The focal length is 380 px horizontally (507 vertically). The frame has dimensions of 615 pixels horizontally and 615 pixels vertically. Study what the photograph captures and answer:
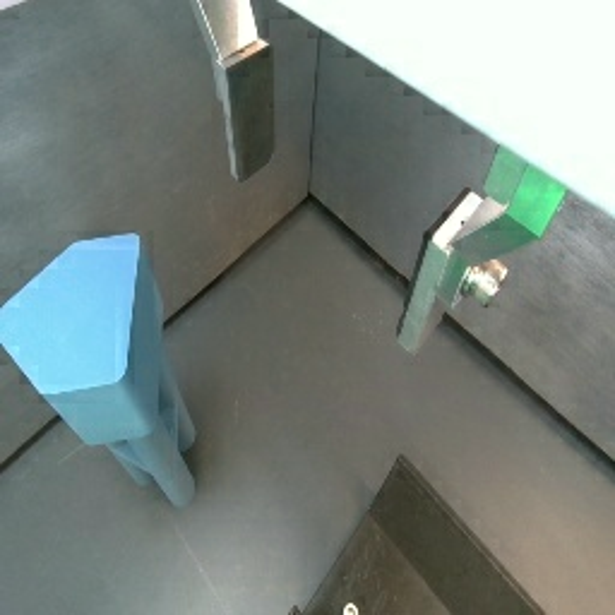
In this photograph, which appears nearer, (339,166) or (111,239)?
(111,239)

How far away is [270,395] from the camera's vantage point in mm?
311

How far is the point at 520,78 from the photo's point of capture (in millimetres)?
62

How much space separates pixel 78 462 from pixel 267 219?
231 millimetres

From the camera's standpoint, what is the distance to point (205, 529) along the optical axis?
26.4cm

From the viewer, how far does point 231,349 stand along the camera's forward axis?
1.085 feet

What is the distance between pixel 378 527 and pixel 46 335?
21.7 cm

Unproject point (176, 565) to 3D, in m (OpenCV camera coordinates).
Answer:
(-0.084, 0.131, 0.254)

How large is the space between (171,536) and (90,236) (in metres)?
0.19

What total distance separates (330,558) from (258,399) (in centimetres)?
10.5

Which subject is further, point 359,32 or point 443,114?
point 443,114

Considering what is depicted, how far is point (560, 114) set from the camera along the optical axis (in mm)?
60

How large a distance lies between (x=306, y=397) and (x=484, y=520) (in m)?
0.15

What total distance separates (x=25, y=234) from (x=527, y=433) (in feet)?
1.32

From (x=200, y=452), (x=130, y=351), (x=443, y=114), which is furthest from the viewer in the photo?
(x=443, y=114)

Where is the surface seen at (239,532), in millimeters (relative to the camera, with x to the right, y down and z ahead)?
(-43, 117, 264)

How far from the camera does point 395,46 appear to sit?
0.07 meters

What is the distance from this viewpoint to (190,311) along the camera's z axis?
350mm

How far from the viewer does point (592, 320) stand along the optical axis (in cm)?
28.2

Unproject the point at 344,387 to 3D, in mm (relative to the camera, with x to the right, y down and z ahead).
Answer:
(37, 49, 314)

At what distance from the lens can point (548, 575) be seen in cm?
25.0

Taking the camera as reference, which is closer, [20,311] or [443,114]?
[20,311]

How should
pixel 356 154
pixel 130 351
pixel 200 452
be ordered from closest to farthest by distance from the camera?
1. pixel 130 351
2. pixel 200 452
3. pixel 356 154
